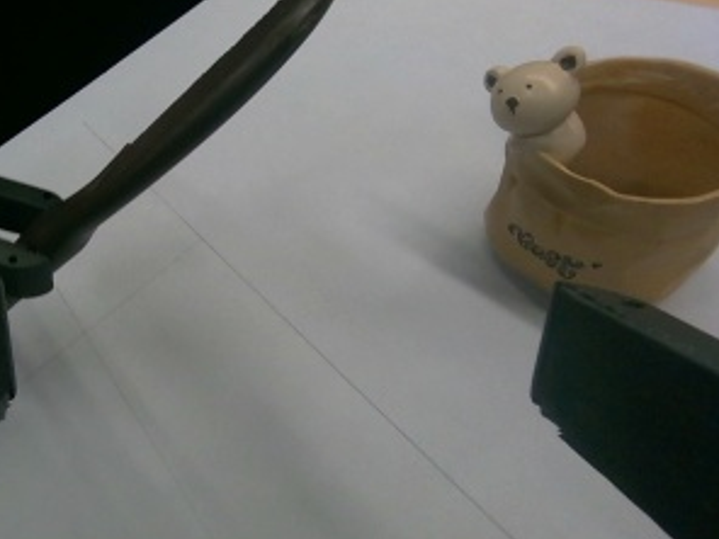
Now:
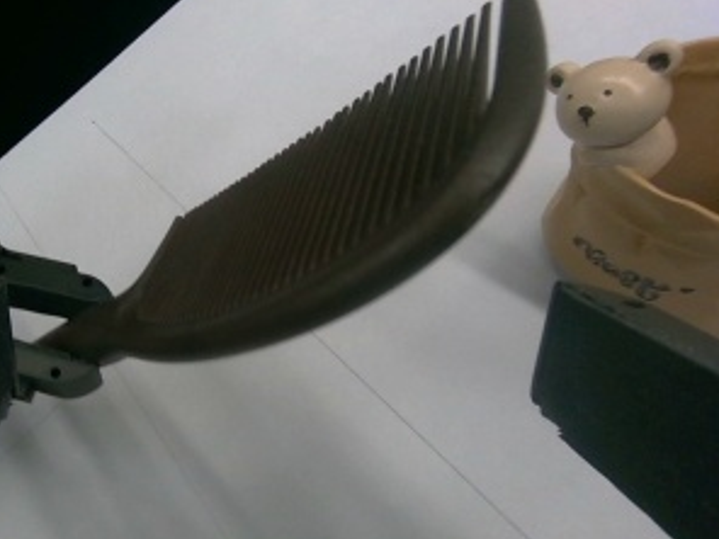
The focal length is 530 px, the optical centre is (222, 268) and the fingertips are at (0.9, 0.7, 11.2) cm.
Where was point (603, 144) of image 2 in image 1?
[527, 132]
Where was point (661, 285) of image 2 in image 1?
[577, 262]
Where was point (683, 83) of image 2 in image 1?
[597, 95]
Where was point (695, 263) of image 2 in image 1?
[602, 238]
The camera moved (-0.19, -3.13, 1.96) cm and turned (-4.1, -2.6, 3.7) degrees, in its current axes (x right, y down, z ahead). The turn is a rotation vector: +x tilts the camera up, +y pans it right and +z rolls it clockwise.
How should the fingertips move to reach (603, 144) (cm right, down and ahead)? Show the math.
Match in image 1: (527, 132)
Lens distortion: small
Corrected for the turn = (527, 132) rotated by (4.1, 2.6, -3.7) degrees = (556, 65)
Disparity in y = 65 - 144 = -79 px
Pixels from centre = 65 - 268 = -203 px
Depth = (focal length * move down - pixels from centre * move ahead) / disparity = (530 * (-3.13) - (-203) * 1.96) / (-79) = (-1658.9 - (-397.88)) / (-79) = -1261.02 / (-79) = 16.0 cm
Right of the camera ≈ 11.7 cm
Down from the camera ≈ -3.8 cm
Offset = (right, down, depth) - fingertips = (11.7, -3.8, 16.0) - (0.9, 0.7, 11.2) = (10.8, -4.5, 4.8) cm
Is that point where the fingertips would close? no
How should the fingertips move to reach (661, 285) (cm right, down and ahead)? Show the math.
Match in image 1: (577, 262)
Lens distortion: small
Corrected for the turn = (577, 262) rotated by (4.1, 2.6, -3.7) degrees = (612, 199)
Disparity in y = 199 - 285 = -86 px
Pixels from centre = 199 - 268 = -69 px
Depth = (focal length * move down - pixels from centre * move ahead) / disparity = (530 * (-3.13) - (-69) * 1.96) / (-86) = (-1658.9 - (-135.24)) / (-86) = -1523.66 / (-86) = 17.7 cm
Right of the camera ≈ 14.9 cm
Down from the camera ≈ 0.6 cm
Offset = (right, down, depth) - fingertips = (14.9, 0.6, 17.7) - (0.9, 0.7, 11.2) = (14.0, -0.1, 6.5) cm
Is that point where the fingertips would close? no
